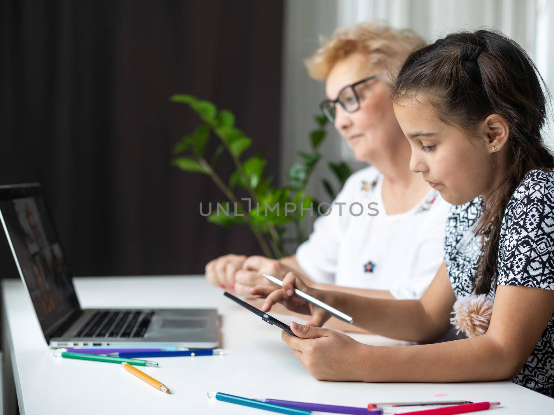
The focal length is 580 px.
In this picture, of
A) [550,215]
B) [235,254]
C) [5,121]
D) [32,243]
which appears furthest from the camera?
[235,254]

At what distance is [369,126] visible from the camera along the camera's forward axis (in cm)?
152

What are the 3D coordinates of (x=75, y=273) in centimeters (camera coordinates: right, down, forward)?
(-78, 26, 226)

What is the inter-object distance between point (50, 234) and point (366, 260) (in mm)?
768

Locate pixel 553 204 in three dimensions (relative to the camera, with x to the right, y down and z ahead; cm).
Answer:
(37, 0, 77)

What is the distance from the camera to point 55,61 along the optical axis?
2166 millimetres

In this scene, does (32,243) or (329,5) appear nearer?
(32,243)

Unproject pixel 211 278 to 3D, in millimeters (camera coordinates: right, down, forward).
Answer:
(-162, 175, 1422)

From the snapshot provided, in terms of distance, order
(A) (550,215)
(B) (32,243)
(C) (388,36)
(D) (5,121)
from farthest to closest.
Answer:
(D) (5,121) → (C) (388,36) → (B) (32,243) → (A) (550,215)

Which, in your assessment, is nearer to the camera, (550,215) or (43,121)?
(550,215)

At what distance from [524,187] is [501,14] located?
75.9 inches

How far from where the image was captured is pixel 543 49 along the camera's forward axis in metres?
2.27

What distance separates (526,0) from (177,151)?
1.56 meters

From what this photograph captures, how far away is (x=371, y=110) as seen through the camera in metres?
1.51

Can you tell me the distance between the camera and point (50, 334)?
3.20 ft

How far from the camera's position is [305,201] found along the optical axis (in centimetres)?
198

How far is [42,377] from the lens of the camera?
0.81 meters

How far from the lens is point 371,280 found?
1481mm

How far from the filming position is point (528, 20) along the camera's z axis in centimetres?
236

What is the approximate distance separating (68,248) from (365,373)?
171 centimetres

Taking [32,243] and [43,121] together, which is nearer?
[32,243]

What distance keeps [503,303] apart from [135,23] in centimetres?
193

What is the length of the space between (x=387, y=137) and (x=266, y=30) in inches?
47.0
